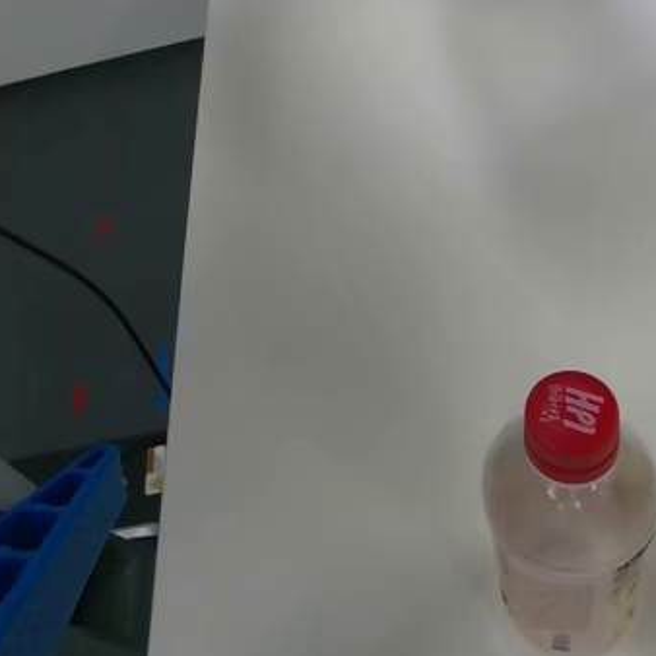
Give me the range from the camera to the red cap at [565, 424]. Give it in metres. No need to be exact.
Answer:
0.24 metres.
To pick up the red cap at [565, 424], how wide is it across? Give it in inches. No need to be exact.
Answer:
1 inch wide.
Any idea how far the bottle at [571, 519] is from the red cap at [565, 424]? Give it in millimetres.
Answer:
Roughly 43 millimetres in a straight line.
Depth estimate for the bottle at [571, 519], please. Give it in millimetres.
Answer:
It's 259 millimetres away.
